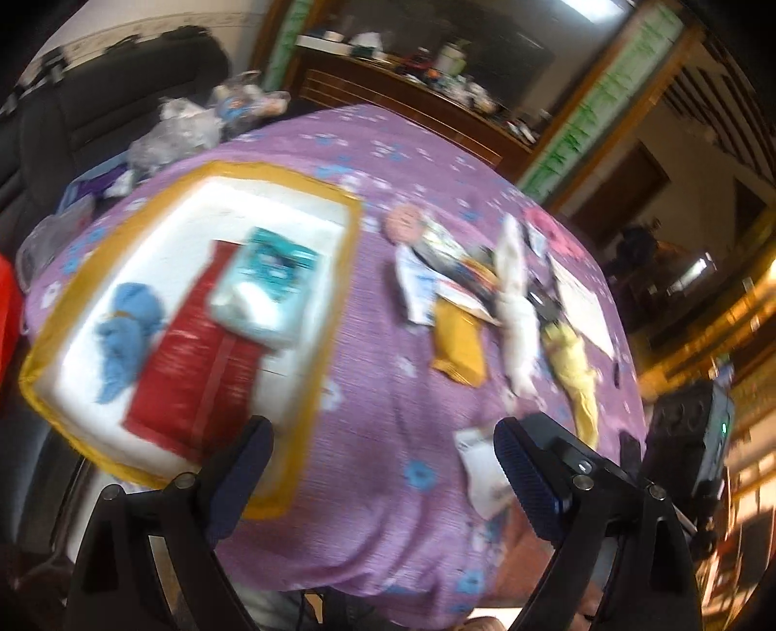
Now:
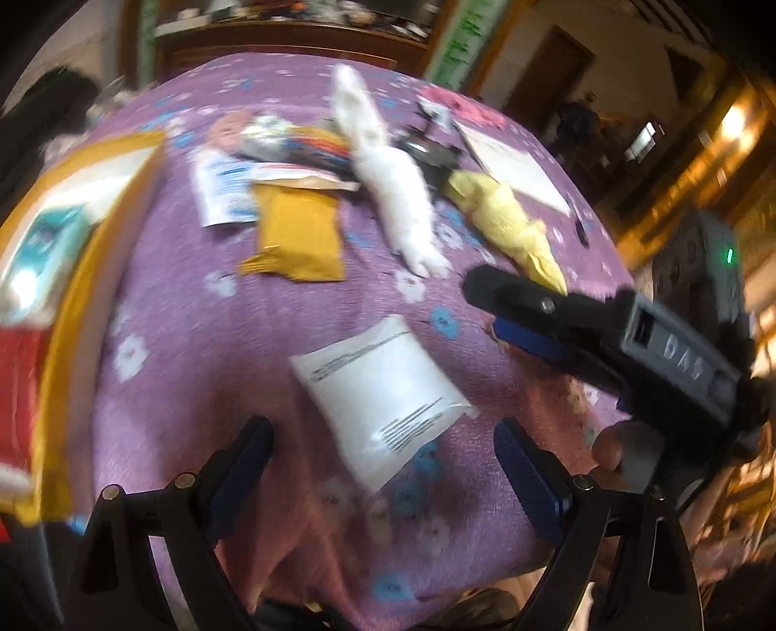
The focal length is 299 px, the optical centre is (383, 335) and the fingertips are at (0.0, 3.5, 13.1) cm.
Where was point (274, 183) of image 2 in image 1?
[455, 304]
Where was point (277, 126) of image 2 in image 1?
[446, 239]
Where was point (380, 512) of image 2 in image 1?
[482, 533]
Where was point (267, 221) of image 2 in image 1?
[447, 333]
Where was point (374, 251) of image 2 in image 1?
[495, 370]
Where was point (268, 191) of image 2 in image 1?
[448, 307]
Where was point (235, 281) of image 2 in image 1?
[416, 367]
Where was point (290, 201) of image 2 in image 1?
[460, 320]
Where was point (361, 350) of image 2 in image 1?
[487, 438]
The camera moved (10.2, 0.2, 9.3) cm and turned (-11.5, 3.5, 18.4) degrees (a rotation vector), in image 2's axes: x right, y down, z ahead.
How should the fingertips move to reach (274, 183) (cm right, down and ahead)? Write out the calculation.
Same point in image 1: (455, 304)
Lens distortion: too large to triangulate
Estimated depth ≈ 17.1 cm
Right of the camera ≈ -7.3 cm
Down from the camera ≈ -10.1 cm
From the fingertips = (right, down, depth) − fingertips = (-7.3, -10.1, 17.1) − (0.0, 3.5, 13.1) = (-7.3, -13.6, 4.0) cm
Is that point where the fingertips would close? no
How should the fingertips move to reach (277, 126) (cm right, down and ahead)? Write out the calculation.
Same point in image 1: (446, 239)
Lens distortion: too large to triangulate
Estimated depth ≈ 21.3 cm
Right of the camera ≈ -9.7 cm
Down from the camera ≈ -19.2 cm
From the fingertips = (right, down, depth) − fingertips = (-9.7, -19.2, 21.3) − (0.0, 3.5, 13.1) = (-9.7, -22.7, 8.2) cm
Is that point where the fingertips would close? no
